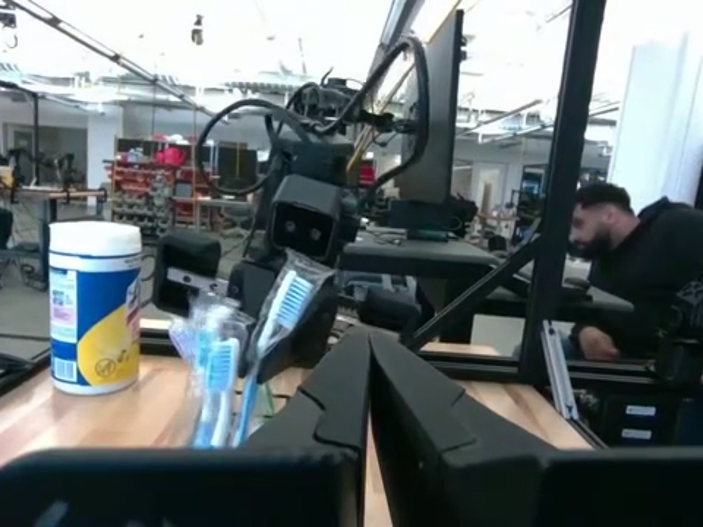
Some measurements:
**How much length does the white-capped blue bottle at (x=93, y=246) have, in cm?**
My estimate is 21.7 centimeters.

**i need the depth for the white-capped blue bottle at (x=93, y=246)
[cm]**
Close to 57.1 centimeters.

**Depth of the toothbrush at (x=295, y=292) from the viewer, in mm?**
Close to 285 millimeters.

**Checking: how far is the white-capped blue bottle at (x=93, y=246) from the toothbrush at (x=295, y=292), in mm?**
Roughly 390 millimeters in a straight line.

